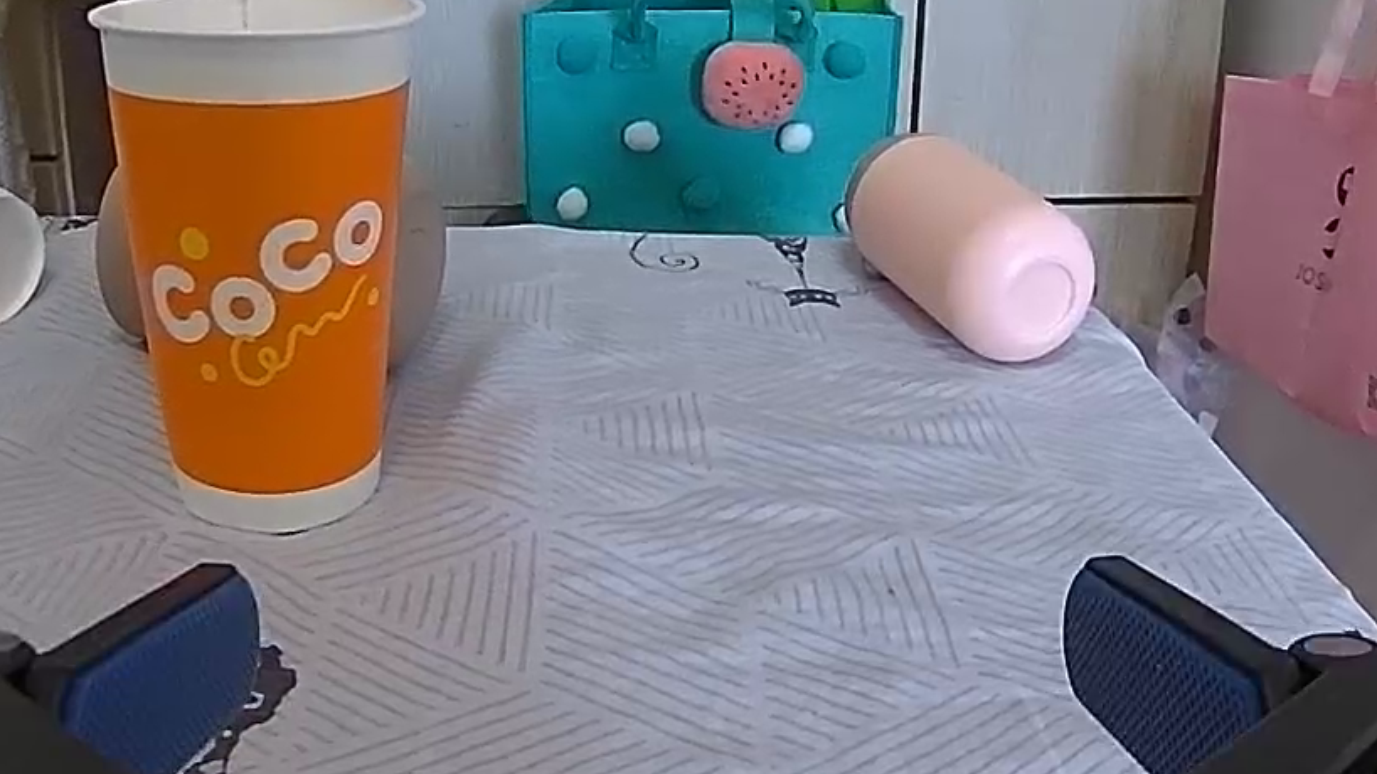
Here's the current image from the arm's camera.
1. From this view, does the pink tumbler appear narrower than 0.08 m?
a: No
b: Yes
b
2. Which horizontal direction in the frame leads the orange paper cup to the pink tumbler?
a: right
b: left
a
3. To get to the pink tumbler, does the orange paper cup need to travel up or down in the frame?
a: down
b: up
a
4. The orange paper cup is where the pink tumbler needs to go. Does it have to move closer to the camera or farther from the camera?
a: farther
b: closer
b
